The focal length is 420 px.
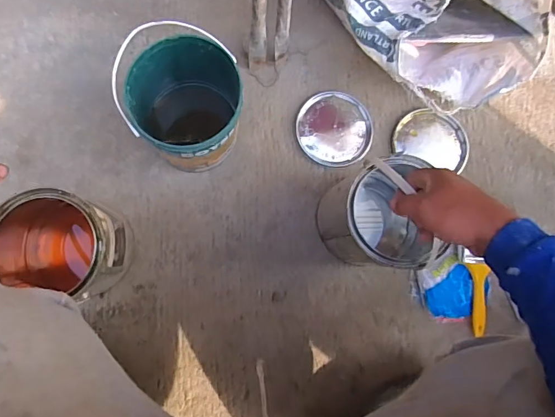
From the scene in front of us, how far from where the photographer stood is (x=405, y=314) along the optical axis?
808mm

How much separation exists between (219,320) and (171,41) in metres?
0.481

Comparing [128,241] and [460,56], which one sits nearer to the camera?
[128,241]

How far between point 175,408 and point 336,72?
0.687 m

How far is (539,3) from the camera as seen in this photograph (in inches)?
28.67

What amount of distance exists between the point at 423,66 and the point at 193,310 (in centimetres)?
64.2

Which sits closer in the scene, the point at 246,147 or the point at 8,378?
the point at 8,378

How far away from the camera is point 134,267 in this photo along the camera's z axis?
2.455 ft

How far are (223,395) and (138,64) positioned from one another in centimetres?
57.1

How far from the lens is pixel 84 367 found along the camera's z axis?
1.227ft

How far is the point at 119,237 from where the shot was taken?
2.142ft

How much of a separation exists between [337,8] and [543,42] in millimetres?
360

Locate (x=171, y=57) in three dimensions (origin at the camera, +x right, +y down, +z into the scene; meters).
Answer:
(-0.164, -0.232, 0.618)

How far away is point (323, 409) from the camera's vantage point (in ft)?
2.544

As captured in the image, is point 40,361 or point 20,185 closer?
point 40,361

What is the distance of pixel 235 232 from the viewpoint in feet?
2.564

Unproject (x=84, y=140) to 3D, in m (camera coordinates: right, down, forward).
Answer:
(-0.370, -0.130, 0.772)

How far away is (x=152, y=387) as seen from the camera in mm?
740

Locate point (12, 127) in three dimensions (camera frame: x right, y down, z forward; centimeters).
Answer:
(-50.2, -15.4, 75.1)

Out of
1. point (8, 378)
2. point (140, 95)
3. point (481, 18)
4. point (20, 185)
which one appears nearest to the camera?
point (8, 378)

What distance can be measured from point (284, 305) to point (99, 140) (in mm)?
464

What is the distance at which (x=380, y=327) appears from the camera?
80.4cm

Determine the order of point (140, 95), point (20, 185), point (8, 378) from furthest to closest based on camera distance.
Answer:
point (20, 185), point (140, 95), point (8, 378)
